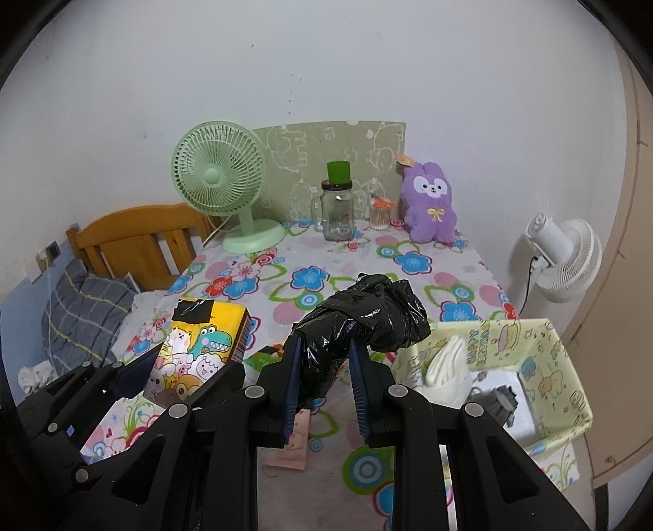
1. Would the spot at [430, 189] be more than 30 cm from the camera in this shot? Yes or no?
yes
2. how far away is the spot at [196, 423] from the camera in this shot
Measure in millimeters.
The camera sees the spot at [196, 423] at a depth of 65 mm.
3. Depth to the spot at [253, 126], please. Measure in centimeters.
The range from the camera to the spot at [253, 126] is 56.7 cm.
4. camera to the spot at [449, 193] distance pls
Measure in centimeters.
In this image, the depth of the spot at [449, 193] is roughly 55.0 cm.
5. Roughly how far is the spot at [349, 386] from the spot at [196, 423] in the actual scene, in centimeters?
Measured point to point, the spot at [349, 386] and the spot at [196, 423] are 25.4 cm apart.
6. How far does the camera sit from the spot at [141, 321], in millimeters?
The spot at [141, 321] is at a depth of 522 mm.
